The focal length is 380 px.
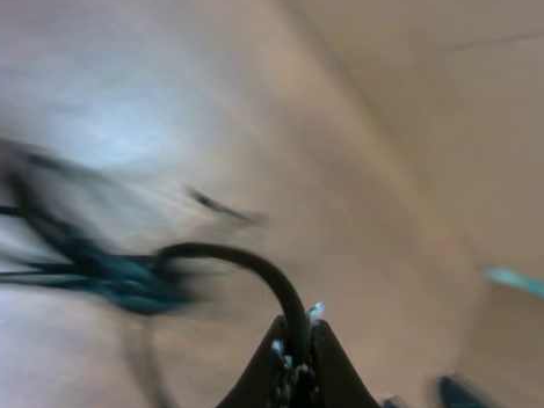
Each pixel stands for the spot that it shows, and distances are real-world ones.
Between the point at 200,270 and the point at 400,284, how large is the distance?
1.382 ft

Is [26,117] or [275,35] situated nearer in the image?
[26,117]

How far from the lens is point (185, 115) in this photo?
1.405 ft

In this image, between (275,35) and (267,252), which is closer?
(275,35)

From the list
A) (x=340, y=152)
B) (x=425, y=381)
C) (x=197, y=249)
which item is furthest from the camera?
(x=425, y=381)

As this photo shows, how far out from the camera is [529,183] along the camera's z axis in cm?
50.5

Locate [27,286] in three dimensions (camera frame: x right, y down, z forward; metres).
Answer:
(-0.228, 0.078, 0.374)

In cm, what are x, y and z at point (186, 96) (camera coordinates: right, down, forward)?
(-9.3, -11.8, 42.6)

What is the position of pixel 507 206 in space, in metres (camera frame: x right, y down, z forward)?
(0.392, 0.005, 0.591)

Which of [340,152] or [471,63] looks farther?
[340,152]

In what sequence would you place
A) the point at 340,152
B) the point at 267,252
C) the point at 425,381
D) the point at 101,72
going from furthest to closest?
the point at 425,381 → the point at 340,152 → the point at 267,252 → the point at 101,72

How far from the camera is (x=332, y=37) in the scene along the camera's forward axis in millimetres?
472

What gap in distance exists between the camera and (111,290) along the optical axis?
16.39 inches

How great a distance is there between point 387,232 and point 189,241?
367 millimetres

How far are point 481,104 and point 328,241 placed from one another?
28.6 cm

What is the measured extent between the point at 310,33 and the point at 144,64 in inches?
8.51

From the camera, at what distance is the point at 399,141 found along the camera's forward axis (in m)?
0.602

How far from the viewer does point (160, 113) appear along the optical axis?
41.4 cm

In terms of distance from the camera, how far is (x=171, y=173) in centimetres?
43.1

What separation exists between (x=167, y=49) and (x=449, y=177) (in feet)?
1.563

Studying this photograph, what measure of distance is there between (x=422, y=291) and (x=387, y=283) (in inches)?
4.96

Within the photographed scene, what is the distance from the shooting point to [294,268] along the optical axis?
0.554 m

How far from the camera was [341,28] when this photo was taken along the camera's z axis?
44.8cm
